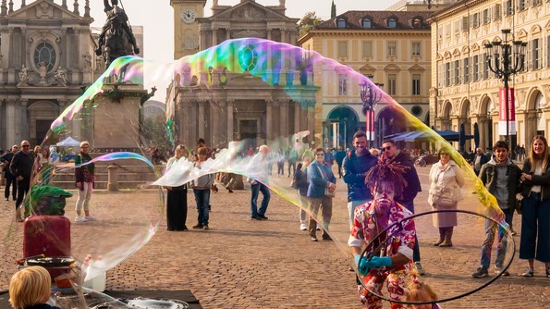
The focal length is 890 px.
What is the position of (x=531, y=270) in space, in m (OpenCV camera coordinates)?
(3.20, 1.44, 11.04)

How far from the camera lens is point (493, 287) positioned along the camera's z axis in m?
10.3

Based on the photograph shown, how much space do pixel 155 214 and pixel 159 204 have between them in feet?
0.87

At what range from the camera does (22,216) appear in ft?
27.3

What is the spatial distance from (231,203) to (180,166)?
1375 centimetres

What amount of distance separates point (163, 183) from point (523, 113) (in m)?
44.5

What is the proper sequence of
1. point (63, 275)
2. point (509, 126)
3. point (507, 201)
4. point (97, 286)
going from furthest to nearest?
1. point (509, 126)
2. point (507, 201)
3. point (97, 286)
4. point (63, 275)

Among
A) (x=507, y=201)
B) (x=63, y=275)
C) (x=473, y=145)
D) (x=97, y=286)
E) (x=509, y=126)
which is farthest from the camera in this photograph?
(x=473, y=145)

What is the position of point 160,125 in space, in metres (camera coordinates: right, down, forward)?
(-1.55, -0.39, 12.03)

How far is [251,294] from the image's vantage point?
9881 millimetres

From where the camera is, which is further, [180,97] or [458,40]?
[458,40]

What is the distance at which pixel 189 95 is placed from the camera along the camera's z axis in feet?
34.4

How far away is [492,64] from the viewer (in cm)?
5467

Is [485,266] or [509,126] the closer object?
[485,266]

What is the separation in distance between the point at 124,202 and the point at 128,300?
225cm

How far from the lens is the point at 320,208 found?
8.62 metres

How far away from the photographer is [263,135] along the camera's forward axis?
35.3 feet

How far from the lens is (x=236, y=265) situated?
12195 mm

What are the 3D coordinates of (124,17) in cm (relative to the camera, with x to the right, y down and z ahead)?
(-534, -487, 3151)

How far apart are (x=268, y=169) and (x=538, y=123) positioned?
43.9 meters

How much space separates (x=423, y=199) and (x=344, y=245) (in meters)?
3.75

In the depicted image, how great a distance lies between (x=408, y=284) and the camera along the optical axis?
231 inches

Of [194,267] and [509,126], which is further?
[509,126]
